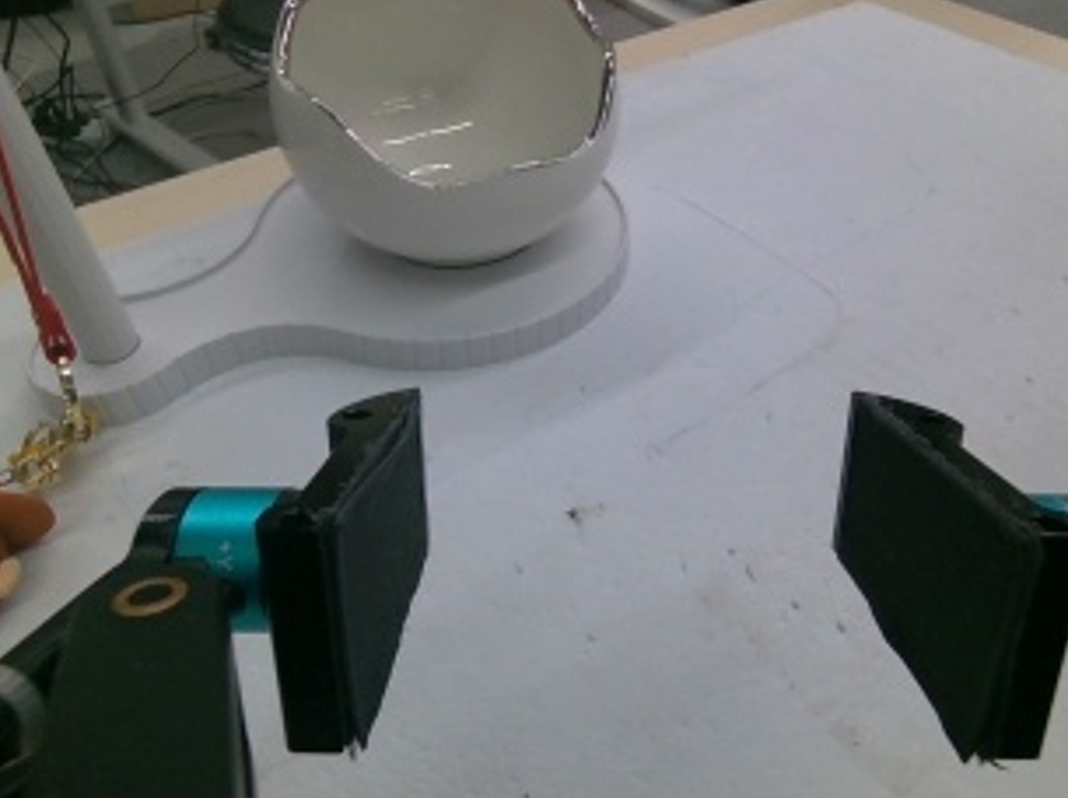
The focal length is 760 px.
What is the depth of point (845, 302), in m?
0.33
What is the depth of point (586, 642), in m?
0.22
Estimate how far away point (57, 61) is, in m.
1.64
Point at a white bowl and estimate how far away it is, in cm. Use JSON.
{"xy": [442, 85], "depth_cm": 34.6}
